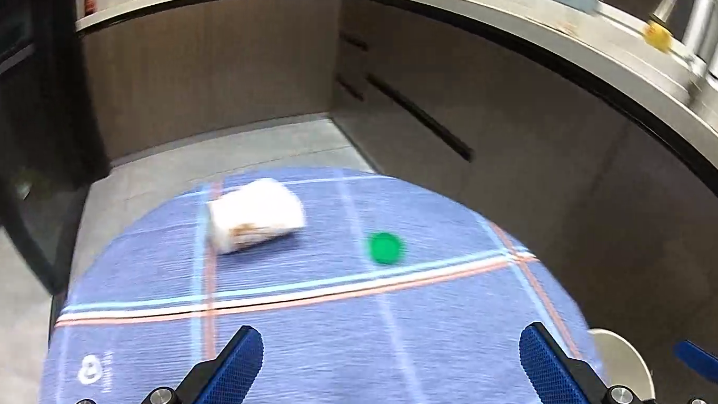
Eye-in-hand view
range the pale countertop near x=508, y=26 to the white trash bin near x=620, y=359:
73.1 cm
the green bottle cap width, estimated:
3.8 cm
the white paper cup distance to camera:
27.7 cm
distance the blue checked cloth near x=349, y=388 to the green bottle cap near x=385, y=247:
14.8 cm
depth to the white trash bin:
41.5 cm
